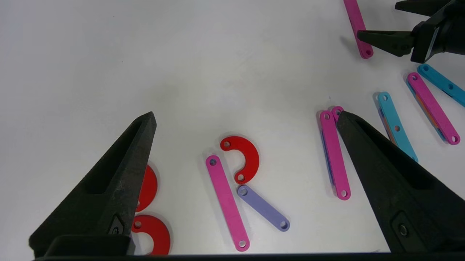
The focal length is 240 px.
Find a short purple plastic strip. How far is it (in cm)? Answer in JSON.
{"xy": [246, 193], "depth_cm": 32.3}
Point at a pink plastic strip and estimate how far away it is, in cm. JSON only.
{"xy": [238, 232], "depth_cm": 30.6}
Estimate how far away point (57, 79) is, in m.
0.330
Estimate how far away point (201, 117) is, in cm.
33.7
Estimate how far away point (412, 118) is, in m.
0.369
